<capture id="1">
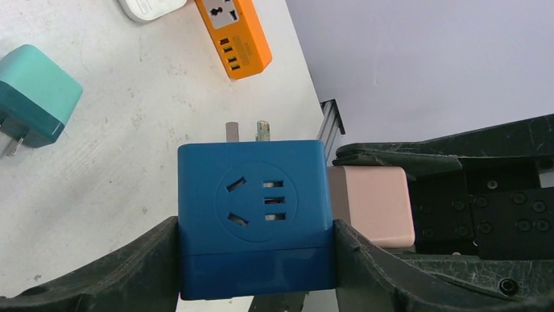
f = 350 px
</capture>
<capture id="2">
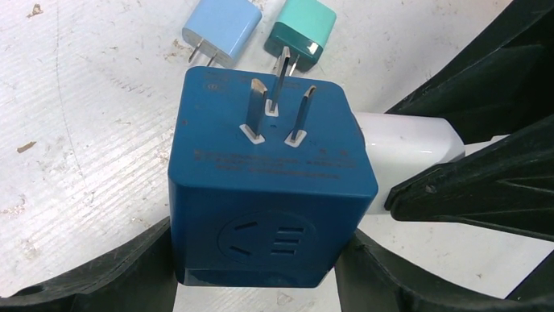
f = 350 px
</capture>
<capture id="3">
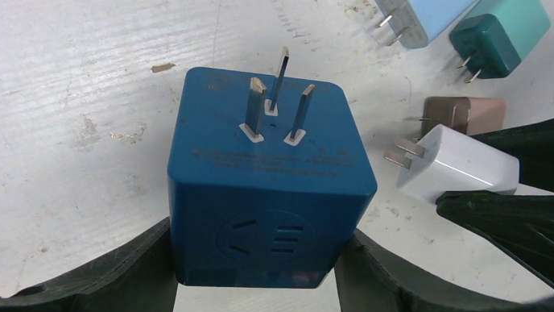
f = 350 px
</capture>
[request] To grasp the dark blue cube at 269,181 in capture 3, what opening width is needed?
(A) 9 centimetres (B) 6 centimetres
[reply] (B)
